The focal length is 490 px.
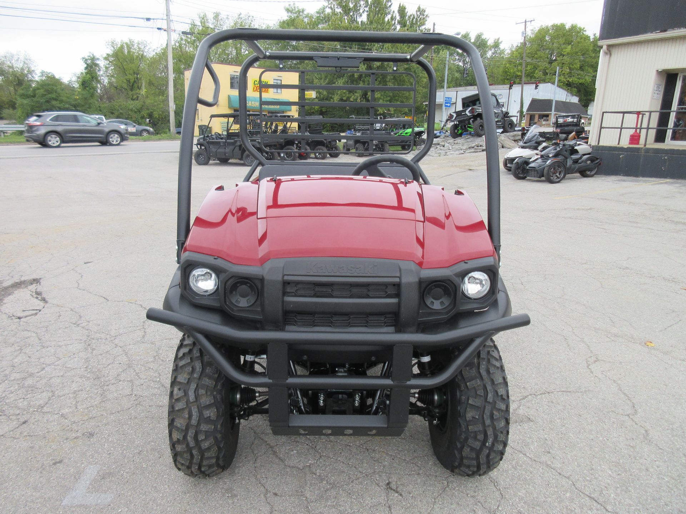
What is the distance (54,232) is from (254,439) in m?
5.68

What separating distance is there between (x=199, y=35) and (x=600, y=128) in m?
47.6

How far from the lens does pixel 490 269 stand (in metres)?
1.89

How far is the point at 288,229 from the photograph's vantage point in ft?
6.02

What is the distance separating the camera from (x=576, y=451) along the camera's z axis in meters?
2.42

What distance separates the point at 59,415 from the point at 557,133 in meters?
22.7

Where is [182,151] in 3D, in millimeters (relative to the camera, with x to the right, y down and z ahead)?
(-723, -476, 2219)

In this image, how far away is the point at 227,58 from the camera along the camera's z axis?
216ft

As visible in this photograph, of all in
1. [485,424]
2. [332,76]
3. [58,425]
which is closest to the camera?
[485,424]

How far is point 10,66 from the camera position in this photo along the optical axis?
176 feet

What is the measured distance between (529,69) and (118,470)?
85.1m

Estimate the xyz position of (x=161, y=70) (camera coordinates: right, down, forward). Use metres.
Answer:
(-23.28, -23.92, 63.00)

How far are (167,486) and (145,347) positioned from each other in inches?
58.5

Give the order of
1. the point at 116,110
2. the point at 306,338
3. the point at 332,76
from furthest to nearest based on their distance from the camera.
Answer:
the point at 116,110
the point at 332,76
the point at 306,338

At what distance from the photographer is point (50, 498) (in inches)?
81.2

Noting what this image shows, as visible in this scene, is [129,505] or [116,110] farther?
[116,110]

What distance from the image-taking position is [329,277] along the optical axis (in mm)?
1728

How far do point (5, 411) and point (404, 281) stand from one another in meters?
2.39

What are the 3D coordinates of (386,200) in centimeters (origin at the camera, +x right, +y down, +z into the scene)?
(18, -24, 205)

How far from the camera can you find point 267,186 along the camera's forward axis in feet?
7.19

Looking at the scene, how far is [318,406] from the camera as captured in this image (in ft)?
6.81

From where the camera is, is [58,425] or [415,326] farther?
[58,425]

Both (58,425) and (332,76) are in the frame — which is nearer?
(58,425)
